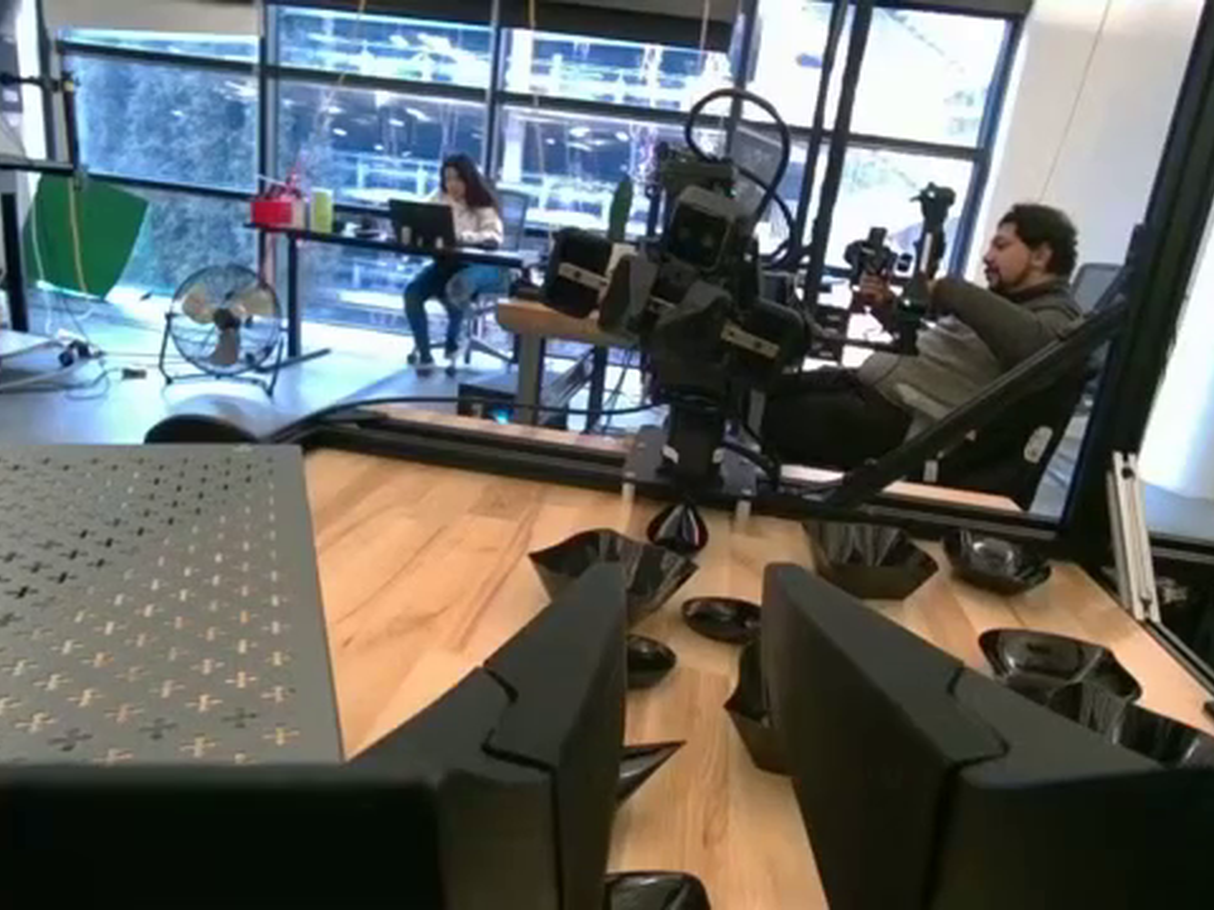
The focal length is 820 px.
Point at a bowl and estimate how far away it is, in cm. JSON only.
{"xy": [868, 557], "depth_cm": 67.4}
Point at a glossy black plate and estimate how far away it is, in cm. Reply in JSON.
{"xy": [1000, 564], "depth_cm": 66.9}
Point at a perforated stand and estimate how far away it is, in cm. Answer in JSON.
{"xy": [67, 595], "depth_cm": 22.2}
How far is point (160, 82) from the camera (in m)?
4.265
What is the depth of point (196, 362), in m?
4.199
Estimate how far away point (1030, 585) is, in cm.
65.9
